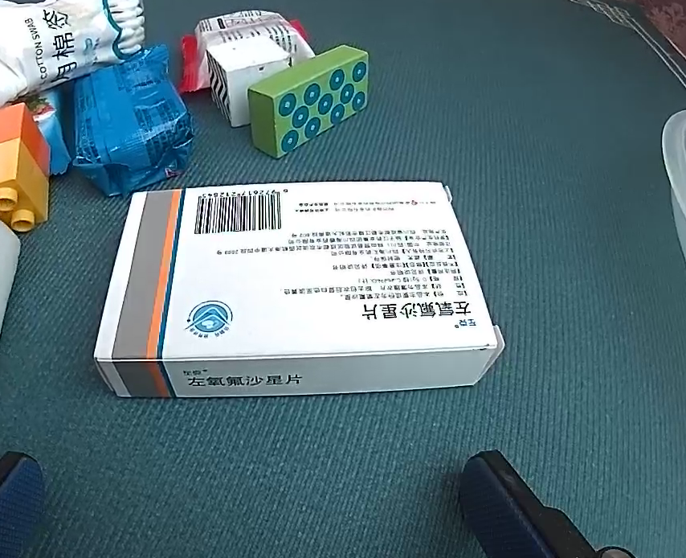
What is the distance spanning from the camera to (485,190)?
0.625ft

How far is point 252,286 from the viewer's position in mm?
125

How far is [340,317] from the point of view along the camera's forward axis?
0.121 m

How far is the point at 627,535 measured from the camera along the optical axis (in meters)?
0.105

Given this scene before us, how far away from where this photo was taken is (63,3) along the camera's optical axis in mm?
180

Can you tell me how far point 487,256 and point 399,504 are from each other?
0.090 metres

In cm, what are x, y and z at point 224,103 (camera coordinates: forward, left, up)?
(20.4, 5.0, 7.8)

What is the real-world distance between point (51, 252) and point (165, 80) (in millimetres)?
92

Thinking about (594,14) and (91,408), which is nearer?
(91,408)

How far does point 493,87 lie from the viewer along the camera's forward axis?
0.252 metres

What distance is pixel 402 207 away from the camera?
147mm

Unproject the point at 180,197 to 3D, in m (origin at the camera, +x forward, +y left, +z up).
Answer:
(0.145, 0.049, 0.026)

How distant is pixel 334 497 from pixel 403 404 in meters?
0.032

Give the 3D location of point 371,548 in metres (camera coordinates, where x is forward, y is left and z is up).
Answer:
(0.103, -0.009, -0.062)

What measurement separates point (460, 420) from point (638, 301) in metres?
0.090

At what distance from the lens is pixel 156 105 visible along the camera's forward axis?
0.576 ft

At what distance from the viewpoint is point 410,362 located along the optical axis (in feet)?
0.393

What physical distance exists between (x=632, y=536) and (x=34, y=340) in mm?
186

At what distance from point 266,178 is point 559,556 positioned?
159 mm

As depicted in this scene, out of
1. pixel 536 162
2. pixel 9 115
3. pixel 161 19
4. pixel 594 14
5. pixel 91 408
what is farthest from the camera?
pixel 594 14

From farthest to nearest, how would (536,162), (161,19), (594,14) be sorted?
(594,14) > (161,19) > (536,162)

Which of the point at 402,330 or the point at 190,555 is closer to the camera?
the point at 190,555

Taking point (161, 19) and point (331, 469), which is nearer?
point (331, 469)
